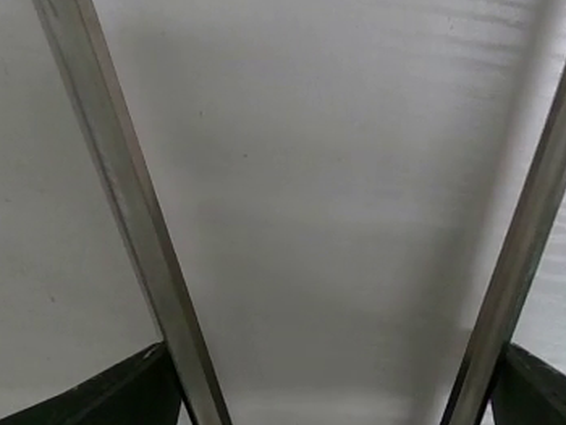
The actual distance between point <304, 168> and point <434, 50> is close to 36 mm.
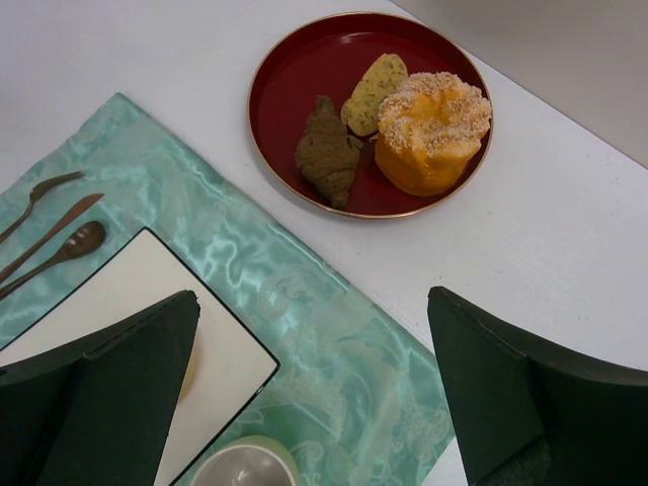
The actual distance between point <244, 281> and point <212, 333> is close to 64 mm.
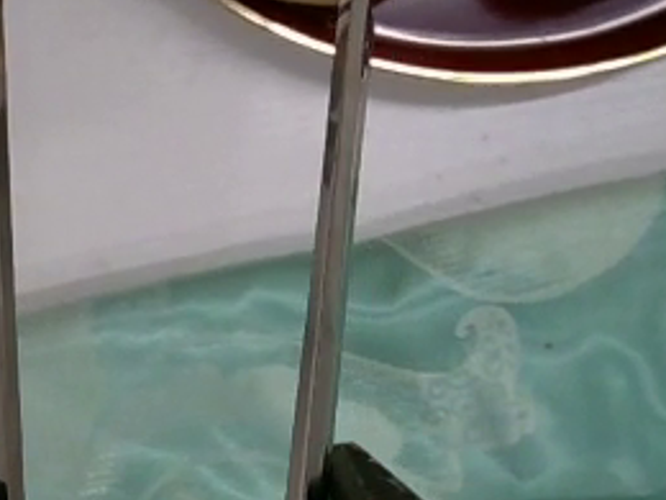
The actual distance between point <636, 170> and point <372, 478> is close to 226 mm.
